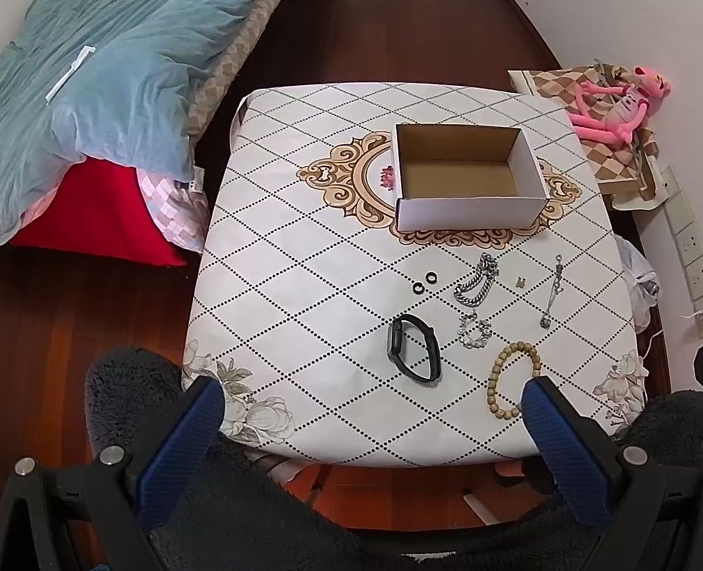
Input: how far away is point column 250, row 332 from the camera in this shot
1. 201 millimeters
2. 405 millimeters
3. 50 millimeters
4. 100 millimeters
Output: 2
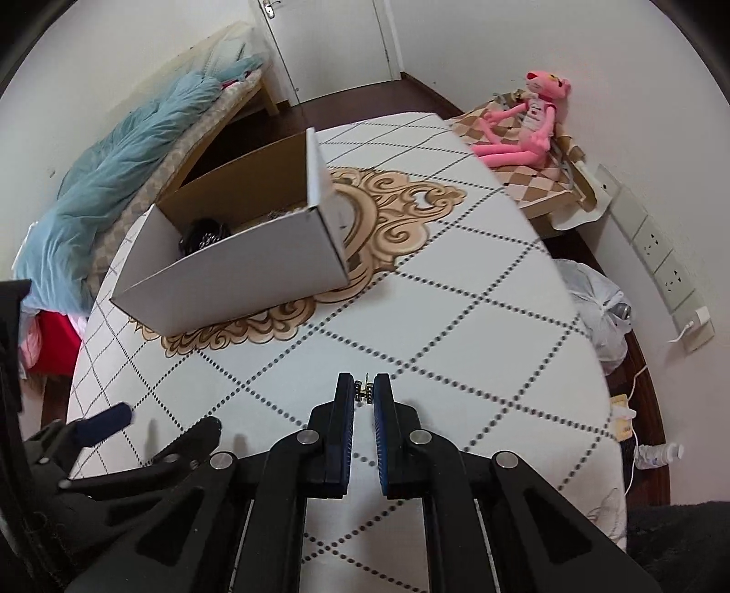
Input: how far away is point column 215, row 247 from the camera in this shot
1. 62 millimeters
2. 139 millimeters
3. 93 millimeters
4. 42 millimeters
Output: 2
